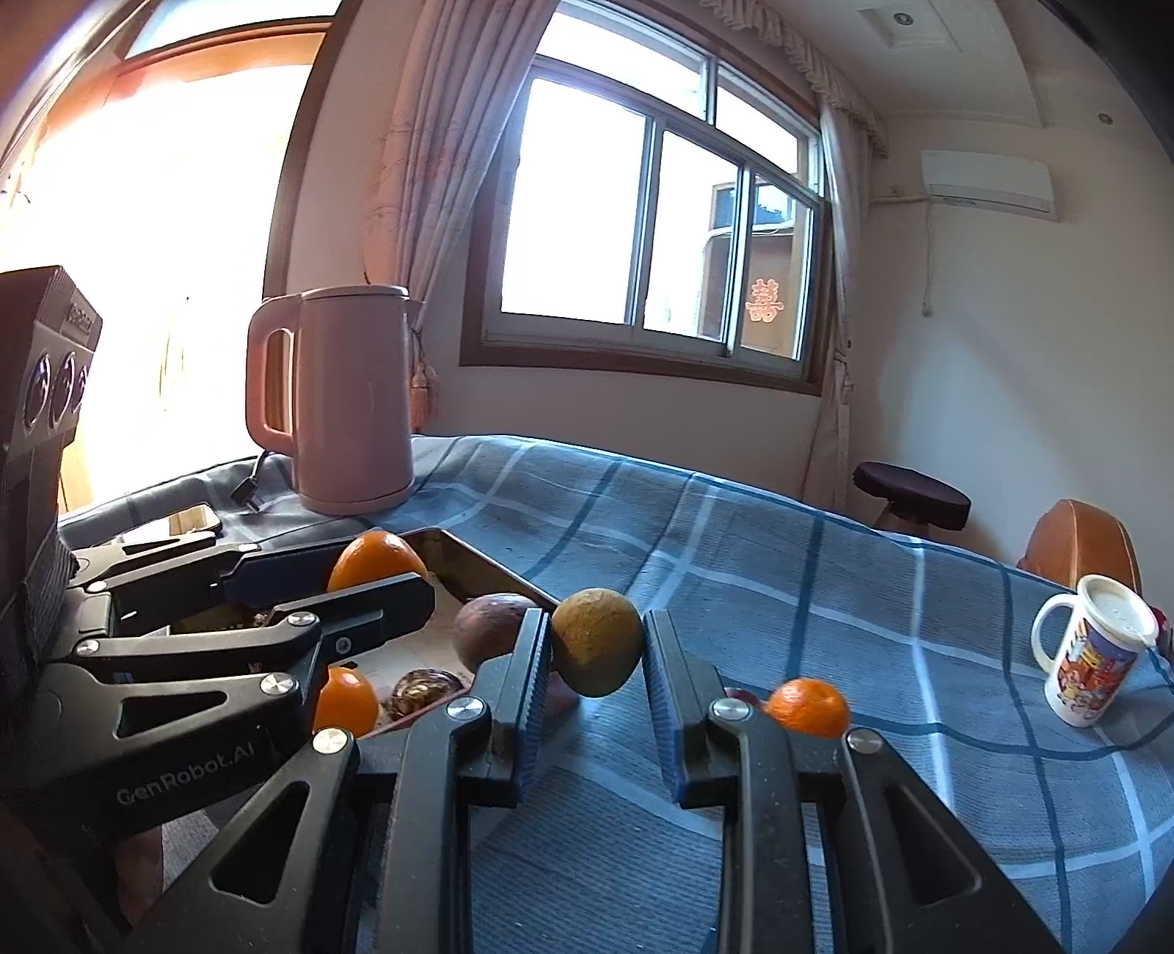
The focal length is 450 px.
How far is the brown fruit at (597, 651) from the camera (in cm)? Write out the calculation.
True size ≈ 2.8 cm
Edges: (595, 588), (600, 695)
Apparent size = sqrt((600 - 595)^2 + (695 - 588)^2) = 107 px
Depth = focal length * true size / apparent size = 450 * 2.8 / 107 = 11.8 cm
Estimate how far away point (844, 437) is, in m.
2.063
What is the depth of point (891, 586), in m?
0.311
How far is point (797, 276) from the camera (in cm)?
188.7
